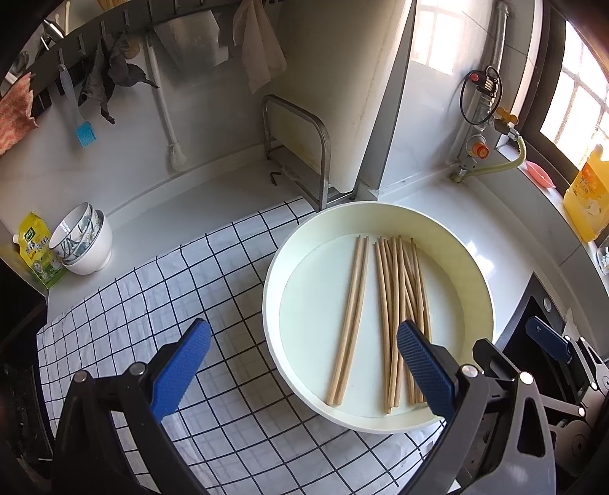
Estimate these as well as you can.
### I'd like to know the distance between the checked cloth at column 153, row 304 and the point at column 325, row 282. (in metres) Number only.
0.270

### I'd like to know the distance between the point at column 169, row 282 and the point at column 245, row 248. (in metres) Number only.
0.137

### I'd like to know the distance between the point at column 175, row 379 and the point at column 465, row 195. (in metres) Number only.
0.629

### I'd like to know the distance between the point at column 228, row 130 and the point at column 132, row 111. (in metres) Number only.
0.209

